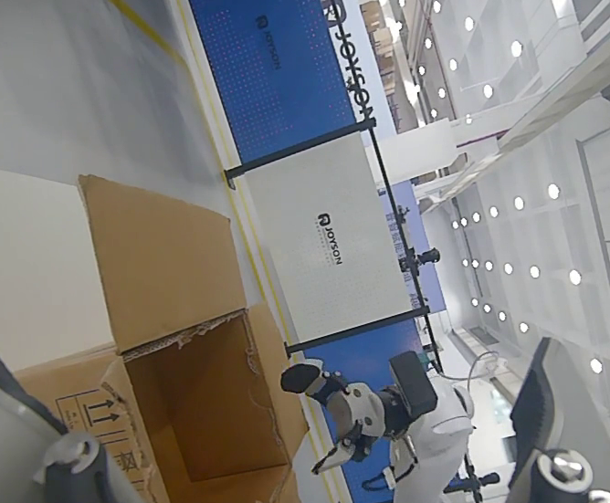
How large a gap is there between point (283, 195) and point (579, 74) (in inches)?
139.27

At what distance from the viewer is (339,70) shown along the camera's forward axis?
128.28 inches

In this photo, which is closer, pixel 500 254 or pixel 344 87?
pixel 344 87

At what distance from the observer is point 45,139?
1571 millimetres

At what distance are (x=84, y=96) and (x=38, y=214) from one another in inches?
64.79

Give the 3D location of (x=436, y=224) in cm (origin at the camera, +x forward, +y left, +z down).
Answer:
(708.3, -210.2, -44.0)

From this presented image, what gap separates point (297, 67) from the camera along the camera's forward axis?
130.62 inches

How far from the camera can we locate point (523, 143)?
6187mm

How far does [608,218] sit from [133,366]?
20.116 feet

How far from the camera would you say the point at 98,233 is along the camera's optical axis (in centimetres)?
30.0

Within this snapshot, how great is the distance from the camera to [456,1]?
22.012 feet

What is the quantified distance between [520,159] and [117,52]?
19.580ft

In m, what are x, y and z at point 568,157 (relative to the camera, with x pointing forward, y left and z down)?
(5.656, -3.396, -1.226)

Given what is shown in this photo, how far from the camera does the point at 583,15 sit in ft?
15.77

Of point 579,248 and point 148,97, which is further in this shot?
point 579,248

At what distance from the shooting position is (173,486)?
1.786ft

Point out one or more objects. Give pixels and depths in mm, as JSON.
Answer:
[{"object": "box", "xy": [163, 267], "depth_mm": 370}]

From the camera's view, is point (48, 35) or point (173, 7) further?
point (173, 7)
